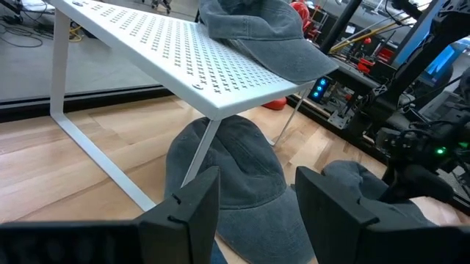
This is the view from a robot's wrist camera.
hand lined up w/ the grey cap located at (257, 22) to within 0.044 meters? (yes/no)
Answer: No.
Tell me how much farther the gripper must advance to line up with the grey cap located at (257, 22).
Answer: The grey cap located at (257, 22): 0.229 meters.
